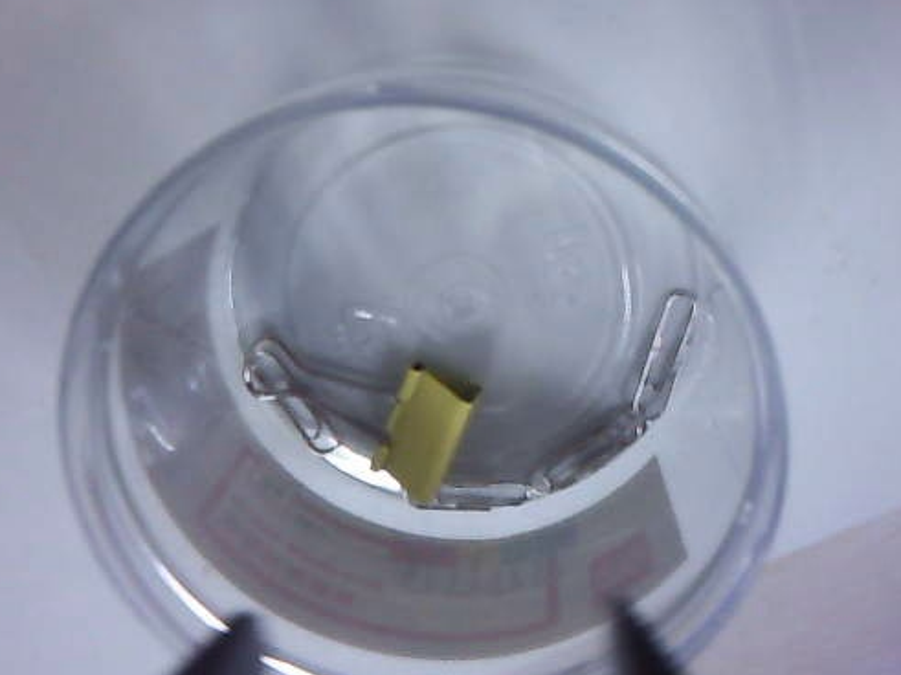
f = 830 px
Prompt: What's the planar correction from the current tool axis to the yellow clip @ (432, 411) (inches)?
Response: Move the gripper 0.3 in left and 1.0 in down.

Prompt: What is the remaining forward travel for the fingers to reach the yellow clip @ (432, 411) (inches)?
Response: Close to 2.9 in.

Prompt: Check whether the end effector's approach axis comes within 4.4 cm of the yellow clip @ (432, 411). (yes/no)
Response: Yes

